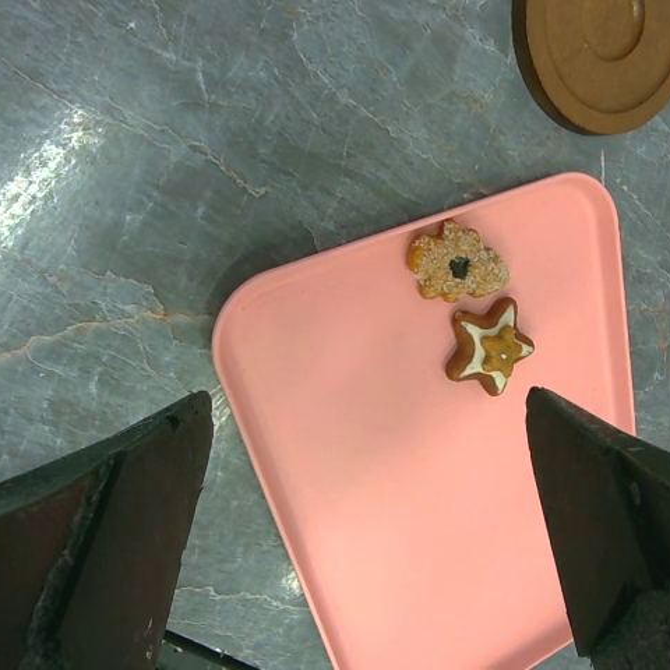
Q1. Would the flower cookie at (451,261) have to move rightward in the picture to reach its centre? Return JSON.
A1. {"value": "no"}

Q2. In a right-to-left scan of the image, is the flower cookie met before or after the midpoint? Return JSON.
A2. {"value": "before"}

